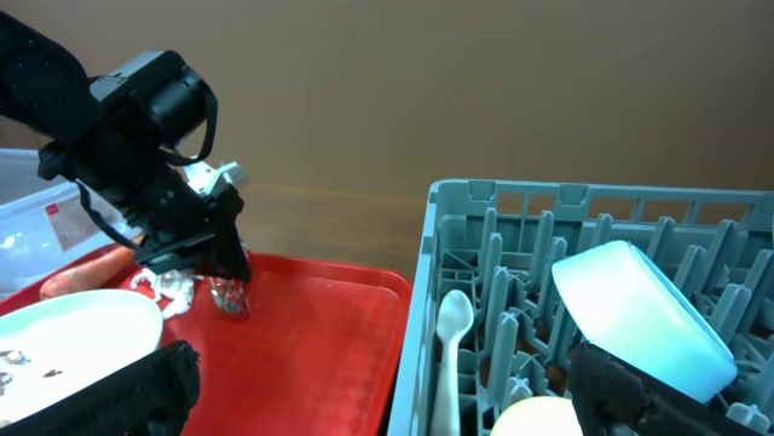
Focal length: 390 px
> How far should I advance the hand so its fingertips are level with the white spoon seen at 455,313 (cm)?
19.6 cm ahead.
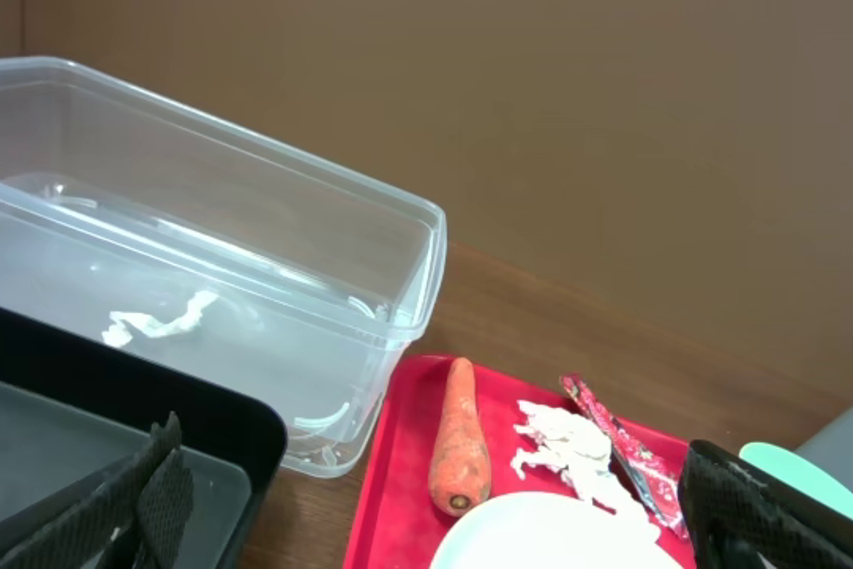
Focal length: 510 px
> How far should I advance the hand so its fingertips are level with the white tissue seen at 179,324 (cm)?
21.1 cm ahead.
